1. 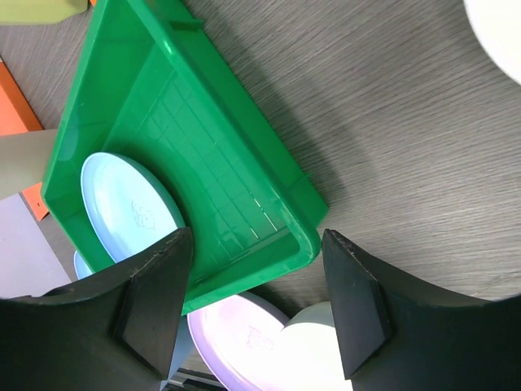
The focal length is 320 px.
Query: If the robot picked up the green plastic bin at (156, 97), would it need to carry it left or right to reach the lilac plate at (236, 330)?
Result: right
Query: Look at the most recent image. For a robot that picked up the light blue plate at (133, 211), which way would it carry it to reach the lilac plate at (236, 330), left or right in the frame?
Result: right
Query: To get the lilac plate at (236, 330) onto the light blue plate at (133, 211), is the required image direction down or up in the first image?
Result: up
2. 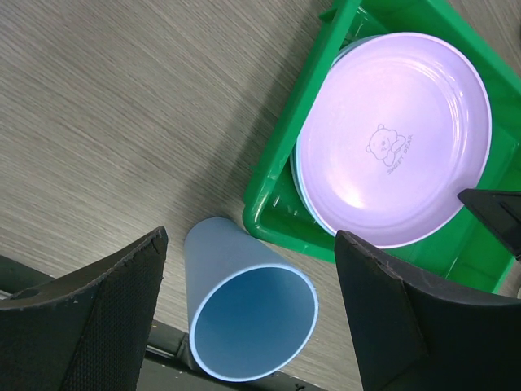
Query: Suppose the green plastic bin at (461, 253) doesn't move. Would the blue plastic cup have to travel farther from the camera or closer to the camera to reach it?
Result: farther
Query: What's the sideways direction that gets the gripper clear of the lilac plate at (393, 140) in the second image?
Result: left
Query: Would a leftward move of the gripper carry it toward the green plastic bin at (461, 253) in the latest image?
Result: no
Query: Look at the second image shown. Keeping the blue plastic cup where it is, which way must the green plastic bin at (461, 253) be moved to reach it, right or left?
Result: left
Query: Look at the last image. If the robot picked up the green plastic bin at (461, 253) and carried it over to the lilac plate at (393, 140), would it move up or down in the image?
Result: up
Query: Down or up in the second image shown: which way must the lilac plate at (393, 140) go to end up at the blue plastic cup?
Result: down
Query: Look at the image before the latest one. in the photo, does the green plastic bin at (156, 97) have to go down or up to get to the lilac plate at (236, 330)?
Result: down
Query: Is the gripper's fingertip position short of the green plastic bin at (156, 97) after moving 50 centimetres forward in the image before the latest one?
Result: no
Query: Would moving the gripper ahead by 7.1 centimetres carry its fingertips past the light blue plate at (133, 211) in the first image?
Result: no
